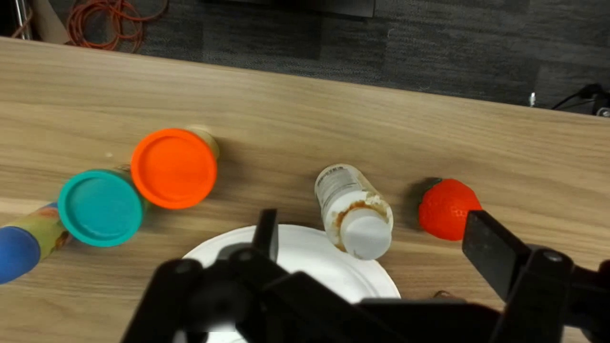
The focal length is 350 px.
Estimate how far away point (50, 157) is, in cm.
26.6
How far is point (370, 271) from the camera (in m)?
0.279
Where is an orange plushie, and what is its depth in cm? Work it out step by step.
Position in the image: (450, 210)
Edges: (431, 234), (464, 184)
Size in pixels = √((464 - 431)² + (234 - 184)²) = 60 px
Actual size ≈ 4.4 cm
Depth = focal length · actual size / size in pixels = 350 · 4.4 / 60 = 25.7 cm
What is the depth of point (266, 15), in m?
1.250
